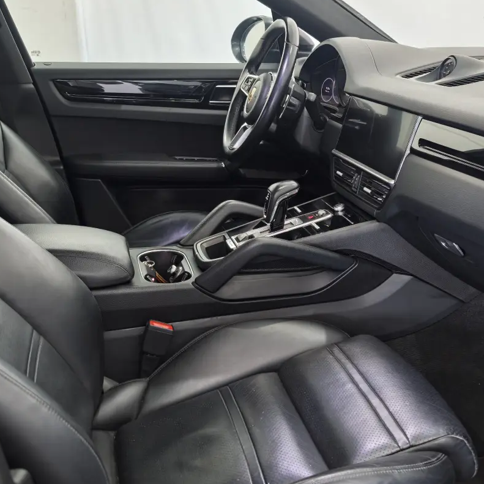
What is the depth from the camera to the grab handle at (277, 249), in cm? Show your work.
Opposite edges: (196, 285), (352, 258)
Actual size across the view ~ 31.2 cm
Size in pixels = sqrt((352 - 196)**2 + (285 - 258)**2) = 158 px
Focal length ~ 690 px
Depth = focal length * actual size / size in pixels = 690 * 31.2 / 158 = 136.3 cm
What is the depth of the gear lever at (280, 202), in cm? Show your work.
Opposite edges: (293, 180), (270, 230)
Actual size across the view ~ 11.8 cm
Size in pixels = sqrt((293 - 270)**2 + (230 - 180)**2) = 55 px
Depth = focal length * actual size / size in pixels = 690 * 11.8 / 55 = 148.0 cm
